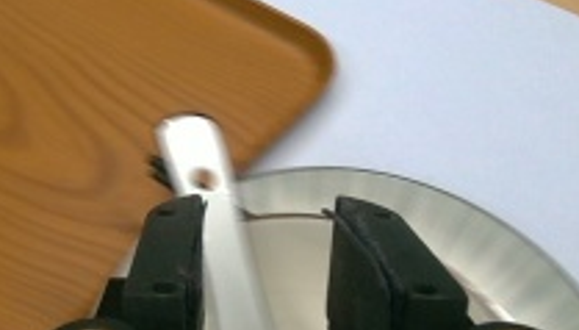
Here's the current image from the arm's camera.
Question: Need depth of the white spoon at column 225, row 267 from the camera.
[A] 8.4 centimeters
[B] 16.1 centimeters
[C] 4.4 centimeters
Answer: [B]

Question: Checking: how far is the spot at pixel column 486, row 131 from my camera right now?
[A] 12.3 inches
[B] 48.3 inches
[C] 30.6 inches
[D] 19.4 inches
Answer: [A]

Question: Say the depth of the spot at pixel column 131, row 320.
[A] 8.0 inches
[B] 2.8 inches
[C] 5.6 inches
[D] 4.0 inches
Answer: [B]

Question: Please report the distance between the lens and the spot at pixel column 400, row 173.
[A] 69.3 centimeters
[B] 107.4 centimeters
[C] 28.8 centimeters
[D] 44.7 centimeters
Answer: [C]

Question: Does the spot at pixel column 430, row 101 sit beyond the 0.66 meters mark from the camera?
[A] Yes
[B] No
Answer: [B]

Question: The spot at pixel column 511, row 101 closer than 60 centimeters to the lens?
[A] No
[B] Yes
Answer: [B]

